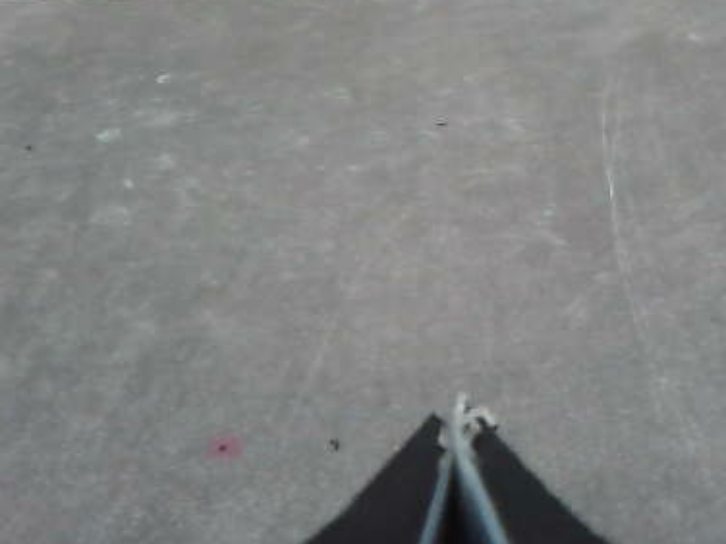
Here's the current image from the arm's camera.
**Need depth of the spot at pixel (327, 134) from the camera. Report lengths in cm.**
approx. 49.3 cm

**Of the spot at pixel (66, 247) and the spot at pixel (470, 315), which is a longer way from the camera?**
the spot at pixel (66, 247)

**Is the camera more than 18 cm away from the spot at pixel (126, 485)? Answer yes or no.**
yes

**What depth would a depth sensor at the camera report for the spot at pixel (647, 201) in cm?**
approx. 40.9 cm

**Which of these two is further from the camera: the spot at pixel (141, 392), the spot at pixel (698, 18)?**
the spot at pixel (698, 18)

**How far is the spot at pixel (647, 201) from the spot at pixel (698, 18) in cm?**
approx. 28.3 cm

